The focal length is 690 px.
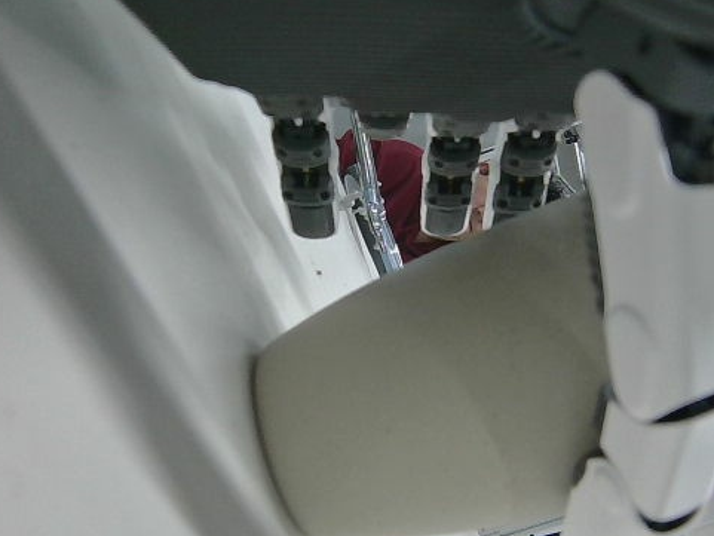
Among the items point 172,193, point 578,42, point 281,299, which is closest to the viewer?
point 578,42

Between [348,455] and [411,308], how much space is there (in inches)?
1.39

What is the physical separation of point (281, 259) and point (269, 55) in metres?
0.17

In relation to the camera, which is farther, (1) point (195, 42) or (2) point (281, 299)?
(2) point (281, 299)

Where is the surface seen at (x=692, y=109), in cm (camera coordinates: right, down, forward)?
(3.4, -1.6, 6.9)

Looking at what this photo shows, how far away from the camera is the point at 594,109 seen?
7.9 centimetres

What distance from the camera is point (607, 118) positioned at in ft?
0.26

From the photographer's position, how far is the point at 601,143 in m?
0.08

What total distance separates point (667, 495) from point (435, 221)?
142 mm

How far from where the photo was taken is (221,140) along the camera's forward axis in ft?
0.76

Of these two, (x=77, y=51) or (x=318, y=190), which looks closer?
(x=77, y=51)

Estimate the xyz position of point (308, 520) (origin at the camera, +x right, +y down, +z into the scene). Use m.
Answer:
(-0.012, 0.060, 0.162)

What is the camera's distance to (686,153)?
7.3 cm

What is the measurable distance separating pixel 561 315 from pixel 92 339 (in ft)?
0.28

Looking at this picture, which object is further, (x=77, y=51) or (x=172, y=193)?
(x=172, y=193)

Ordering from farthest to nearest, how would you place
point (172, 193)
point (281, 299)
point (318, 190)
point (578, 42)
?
point (281, 299)
point (318, 190)
point (172, 193)
point (578, 42)

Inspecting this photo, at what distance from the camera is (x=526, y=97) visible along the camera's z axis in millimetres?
93

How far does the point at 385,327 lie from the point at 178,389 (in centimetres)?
4.7

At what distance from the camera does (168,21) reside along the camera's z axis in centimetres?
8.8

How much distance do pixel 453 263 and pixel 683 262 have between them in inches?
2.99

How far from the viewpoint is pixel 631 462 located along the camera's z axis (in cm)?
10.6

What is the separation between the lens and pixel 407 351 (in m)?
0.15

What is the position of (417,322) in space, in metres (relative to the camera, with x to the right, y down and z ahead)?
(0.013, 0.012, 0.148)
